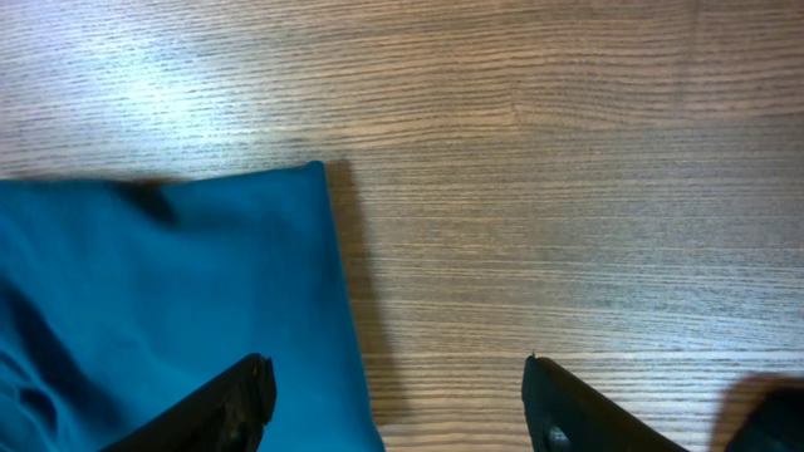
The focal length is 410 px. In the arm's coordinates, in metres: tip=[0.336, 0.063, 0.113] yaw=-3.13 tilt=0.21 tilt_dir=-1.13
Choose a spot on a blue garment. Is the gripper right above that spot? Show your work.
Blue garment: pixel (168, 278)
Spot straight below the gripper: (420, 234)
Offset right in the picture ≈ -0.119 m
Offset up in the picture ≈ -0.015 m
Picture right, in the arm's axes = (cos(yaw), sin(yaw)) = (cos(-3.13), sin(-3.13)) = (-1.000, -0.012)
Picture up, in the arm's axes = (-sin(yaw), cos(yaw)) = (0.012, -1.000)
Move = offset right × picture right + offset up × picture up = -0.119 × (-1.000, -0.012) + (-0.015) × (0.012, -1.000) = (0.119, 0.016) m
New position = tip + move = (0.336, 0.063) + (0.119, 0.016) = (0.455, 0.079) m
Length of the move = √(0.119² + 0.016²) = 0.120 m
Lined up (within 0.02 m)? 0.120 ≥ 0.02, so no
